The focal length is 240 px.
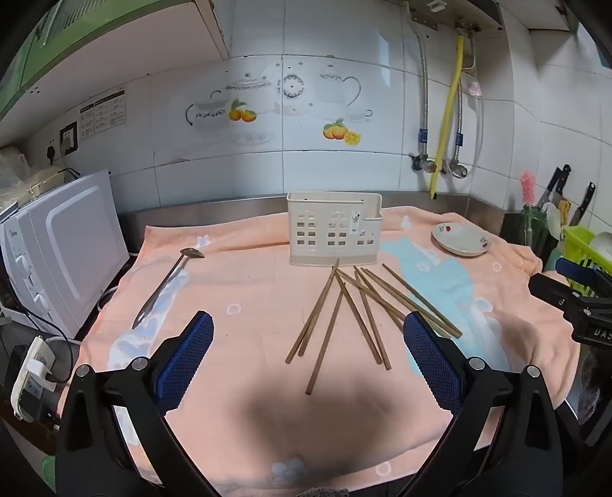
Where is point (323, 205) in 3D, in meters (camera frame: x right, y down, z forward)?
(0.028, -0.078, 0.439)

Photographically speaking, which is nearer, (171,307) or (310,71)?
(171,307)

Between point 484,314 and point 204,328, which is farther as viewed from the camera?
point 484,314

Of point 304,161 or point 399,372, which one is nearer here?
point 399,372

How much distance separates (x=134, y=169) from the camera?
18.22 inches

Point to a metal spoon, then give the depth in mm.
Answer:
[148, 304], 351 mm

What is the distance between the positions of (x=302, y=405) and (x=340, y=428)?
53 millimetres

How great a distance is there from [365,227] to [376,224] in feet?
0.081

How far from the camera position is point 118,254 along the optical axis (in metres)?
0.433

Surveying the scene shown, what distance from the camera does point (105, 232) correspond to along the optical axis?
38.1 centimetres

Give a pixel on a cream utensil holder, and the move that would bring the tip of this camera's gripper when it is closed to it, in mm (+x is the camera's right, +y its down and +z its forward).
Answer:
[335,229], offset (53, -69, 332)

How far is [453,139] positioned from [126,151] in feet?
3.038

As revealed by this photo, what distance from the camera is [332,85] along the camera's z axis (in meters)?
0.476

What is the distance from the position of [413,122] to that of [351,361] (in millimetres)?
622

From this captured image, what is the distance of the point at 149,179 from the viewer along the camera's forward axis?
487 millimetres

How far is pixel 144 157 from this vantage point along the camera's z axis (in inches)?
17.99

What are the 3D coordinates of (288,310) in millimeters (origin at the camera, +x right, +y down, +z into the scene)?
(-32, 104, 377)

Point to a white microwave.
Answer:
(65, 245)

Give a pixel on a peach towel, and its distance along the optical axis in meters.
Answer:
[249,291], 0.416 meters

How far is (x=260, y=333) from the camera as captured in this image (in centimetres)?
32.8

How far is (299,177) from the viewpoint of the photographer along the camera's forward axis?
0.574 m
